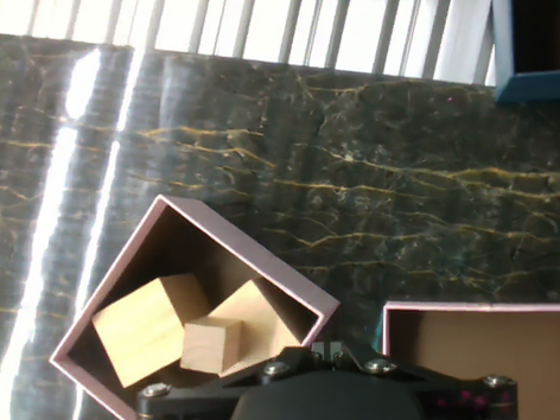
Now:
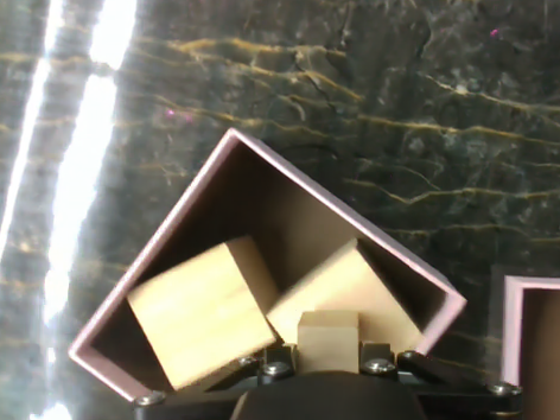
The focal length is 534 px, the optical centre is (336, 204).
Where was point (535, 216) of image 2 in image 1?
[408, 254]
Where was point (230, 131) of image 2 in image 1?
[159, 196]
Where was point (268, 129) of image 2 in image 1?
[208, 192]
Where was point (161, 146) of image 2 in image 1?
[131, 207]
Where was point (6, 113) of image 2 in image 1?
[25, 186]
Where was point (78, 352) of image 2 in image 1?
[55, 359]
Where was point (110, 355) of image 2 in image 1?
[80, 361]
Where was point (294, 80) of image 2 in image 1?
[226, 154]
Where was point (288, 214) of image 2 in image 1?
[221, 255]
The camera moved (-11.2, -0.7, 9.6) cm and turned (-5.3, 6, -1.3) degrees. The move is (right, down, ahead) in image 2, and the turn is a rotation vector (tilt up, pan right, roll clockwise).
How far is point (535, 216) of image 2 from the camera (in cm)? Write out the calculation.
Same point in image 1: (408, 254)
Lens distortion: small
Without the rotation = (408, 254) rotated by (5.3, -6, 1.3) degrees = (351, 205)
Disparity in x = 351 − 535 = -184 px
Pixels from centre = 351 − 336 = 15 px
Depth = (focal length × move right − pixels from centre × move ahead) / disparity = (534 × (-11.2) − 15 × 9.6) / (-184) = (-5980.8 − 144) / (-184) = -6124.8 / (-184) = 33.3 cm
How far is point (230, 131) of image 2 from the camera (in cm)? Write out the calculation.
Same point in image 1: (159, 196)
Lens distortion: small
Without the rotation = (159, 196) rotated by (5.3, -6, 1.3) degrees = (94, 140)
Disparity in x = 94 − 230 = -136 px
Pixels from centre = 94 − 336 = -242 px
Depth = (focal length × move right − pixels from centre × move ahead) / disparity = (534 × (-11.2) − (-242) × 9.6) / (-136) = (-5980.8 − (-2323.2)) / (-136) = -3657.6 / (-136) = 26.9 cm
